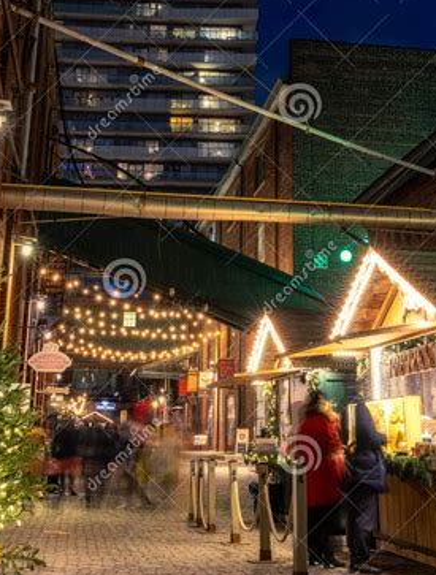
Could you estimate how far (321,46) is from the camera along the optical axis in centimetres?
2910

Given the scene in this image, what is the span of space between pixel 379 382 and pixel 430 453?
145 inches

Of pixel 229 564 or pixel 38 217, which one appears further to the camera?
pixel 38 217

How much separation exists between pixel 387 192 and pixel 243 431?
22.9 ft

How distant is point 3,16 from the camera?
1638cm

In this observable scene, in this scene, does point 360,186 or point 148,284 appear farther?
point 360,186

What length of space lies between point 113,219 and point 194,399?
29961mm

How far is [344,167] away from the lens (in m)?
29.0

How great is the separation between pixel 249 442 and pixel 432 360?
416 inches

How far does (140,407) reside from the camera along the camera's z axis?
22246 mm

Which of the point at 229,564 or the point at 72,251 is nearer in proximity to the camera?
the point at 229,564

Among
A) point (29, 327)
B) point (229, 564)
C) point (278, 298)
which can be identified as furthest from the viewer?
point (29, 327)

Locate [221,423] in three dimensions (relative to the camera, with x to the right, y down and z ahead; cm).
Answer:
(14, 626, 4032)

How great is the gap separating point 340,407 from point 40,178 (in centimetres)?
1184

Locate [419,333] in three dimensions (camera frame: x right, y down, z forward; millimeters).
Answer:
(2677, 602, 11497)

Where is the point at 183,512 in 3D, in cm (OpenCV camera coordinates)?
(-75, 481, 1892)

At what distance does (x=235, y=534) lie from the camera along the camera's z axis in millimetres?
13699

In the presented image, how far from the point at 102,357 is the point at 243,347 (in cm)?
778

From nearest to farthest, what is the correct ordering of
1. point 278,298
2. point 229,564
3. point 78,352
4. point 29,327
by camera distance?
point 229,564 → point 278,298 → point 29,327 → point 78,352

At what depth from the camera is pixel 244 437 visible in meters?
20.8

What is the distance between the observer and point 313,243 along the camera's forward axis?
28839mm

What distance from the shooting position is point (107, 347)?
37.5 metres

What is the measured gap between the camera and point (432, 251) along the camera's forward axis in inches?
457
